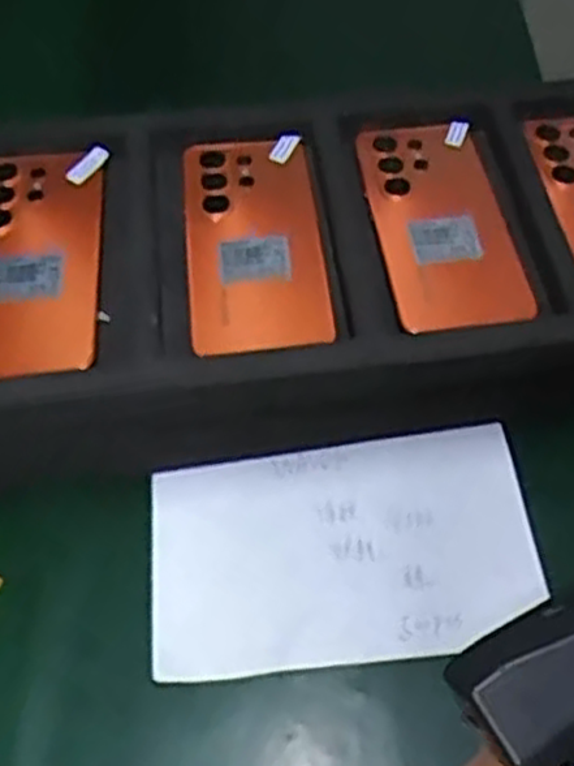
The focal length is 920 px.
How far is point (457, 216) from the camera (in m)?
0.54
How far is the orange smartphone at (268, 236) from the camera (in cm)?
53.5
